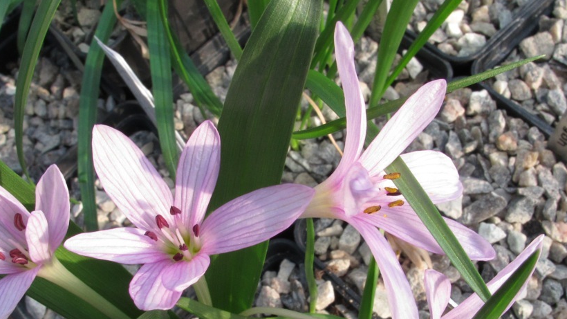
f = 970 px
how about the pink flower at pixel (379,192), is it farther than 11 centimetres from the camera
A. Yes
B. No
A. Yes
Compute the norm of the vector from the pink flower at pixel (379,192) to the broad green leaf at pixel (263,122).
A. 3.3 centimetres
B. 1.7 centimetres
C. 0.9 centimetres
A. 3.3 centimetres
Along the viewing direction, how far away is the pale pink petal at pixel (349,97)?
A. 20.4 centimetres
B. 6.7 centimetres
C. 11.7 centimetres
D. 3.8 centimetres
A. 20.4 centimetres
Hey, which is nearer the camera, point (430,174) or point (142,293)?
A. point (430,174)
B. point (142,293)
B. point (142,293)
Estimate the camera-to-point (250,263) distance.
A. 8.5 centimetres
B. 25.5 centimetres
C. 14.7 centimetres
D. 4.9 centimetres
B. 25.5 centimetres
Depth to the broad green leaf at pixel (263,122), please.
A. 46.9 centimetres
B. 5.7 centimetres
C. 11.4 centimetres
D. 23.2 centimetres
D. 23.2 centimetres
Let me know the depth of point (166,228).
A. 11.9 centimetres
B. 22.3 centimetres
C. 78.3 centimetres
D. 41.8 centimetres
B. 22.3 centimetres
